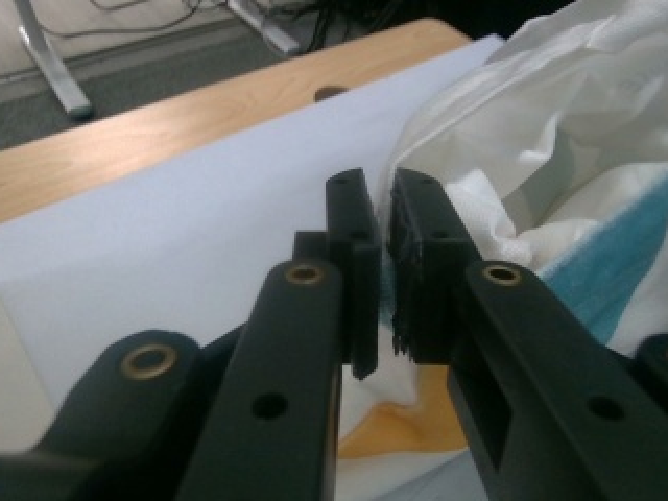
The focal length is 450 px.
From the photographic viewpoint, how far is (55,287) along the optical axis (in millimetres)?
291

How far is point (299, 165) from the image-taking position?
1.276ft

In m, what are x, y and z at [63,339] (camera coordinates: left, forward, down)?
(0.159, 0.270, 0.052)

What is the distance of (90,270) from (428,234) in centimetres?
28.0

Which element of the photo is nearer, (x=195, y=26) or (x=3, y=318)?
(x=3, y=318)

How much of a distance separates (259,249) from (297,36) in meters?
1.721

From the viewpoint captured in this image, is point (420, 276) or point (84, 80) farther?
point (84, 80)

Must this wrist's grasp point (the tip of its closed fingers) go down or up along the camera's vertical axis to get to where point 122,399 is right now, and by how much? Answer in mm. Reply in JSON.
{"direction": "down", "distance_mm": 23}

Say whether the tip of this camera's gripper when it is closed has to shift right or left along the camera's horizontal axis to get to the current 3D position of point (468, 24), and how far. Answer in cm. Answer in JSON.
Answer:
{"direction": "right", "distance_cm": 41.2}

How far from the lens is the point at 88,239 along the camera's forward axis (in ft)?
1.041

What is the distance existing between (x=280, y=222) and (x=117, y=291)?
121mm

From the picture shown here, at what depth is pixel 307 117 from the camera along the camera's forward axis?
430mm

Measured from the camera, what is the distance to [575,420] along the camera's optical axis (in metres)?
0.051

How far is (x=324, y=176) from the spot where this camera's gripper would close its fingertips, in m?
0.283

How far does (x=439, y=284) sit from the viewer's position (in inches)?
3.38

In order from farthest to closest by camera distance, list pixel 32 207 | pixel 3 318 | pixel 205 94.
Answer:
1. pixel 205 94
2. pixel 32 207
3. pixel 3 318

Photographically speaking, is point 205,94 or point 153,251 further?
point 205,94

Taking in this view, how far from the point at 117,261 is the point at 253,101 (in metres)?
0.235

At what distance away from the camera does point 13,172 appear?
14.68 inches

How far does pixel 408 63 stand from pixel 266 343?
553 mm

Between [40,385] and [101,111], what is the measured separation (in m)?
1.340

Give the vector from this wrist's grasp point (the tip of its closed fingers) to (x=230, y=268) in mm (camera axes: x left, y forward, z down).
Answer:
(79, 209, 17)

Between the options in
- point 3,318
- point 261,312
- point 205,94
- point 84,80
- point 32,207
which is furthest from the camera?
point 84,80

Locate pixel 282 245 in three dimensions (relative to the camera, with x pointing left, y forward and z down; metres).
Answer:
(0.037, 0.334, -0.004)

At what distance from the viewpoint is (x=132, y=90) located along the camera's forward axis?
1.457 meters

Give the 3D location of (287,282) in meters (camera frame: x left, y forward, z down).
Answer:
(0.008, 0.078, 0.006)

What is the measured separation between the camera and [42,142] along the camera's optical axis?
1.303ft
